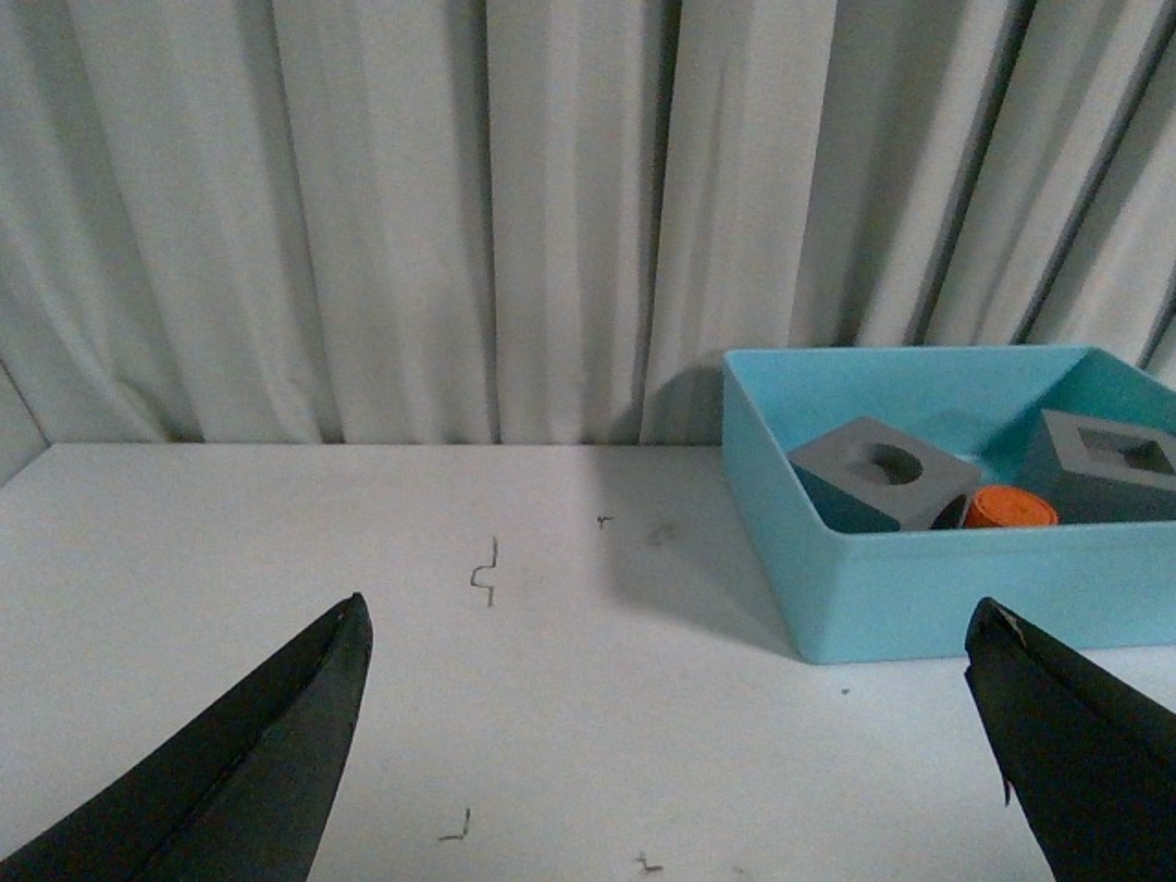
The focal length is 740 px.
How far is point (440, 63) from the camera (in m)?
0.472
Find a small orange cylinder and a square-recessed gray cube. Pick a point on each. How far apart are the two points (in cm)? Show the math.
Small orange cylinder: pixel (998, 506), depth: about 44.4 cm
Square-recessed gray cube: pixel (875, 478), depth: about 46.6 cm
Difference across the image: about 6.9 cm
Depth difference = 46.6 - 44.4 = 2.2 cm
Straight-line distance = sqrt(difference across the image^2 + depth difference^2) = sqrt(6.9^2 + 2.2^2) = 7.2 cm
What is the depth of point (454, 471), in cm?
60.3
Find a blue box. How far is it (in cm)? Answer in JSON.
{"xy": [868, 596], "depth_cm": 39.8}
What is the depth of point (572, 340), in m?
0.578
